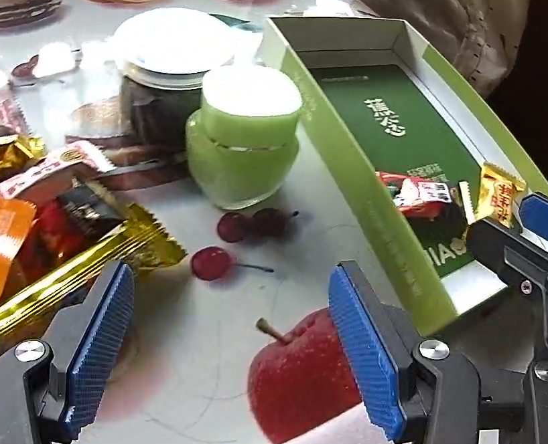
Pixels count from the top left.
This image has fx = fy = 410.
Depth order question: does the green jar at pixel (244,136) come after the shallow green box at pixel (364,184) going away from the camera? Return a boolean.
false
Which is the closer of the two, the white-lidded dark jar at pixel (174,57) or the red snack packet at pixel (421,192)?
the white-lidded dark jar
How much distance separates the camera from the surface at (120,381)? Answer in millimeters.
164 millimeters
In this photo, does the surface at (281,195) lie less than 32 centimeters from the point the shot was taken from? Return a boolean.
true
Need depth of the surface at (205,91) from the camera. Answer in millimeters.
185 millimeters
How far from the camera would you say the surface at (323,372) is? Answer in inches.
7 inches
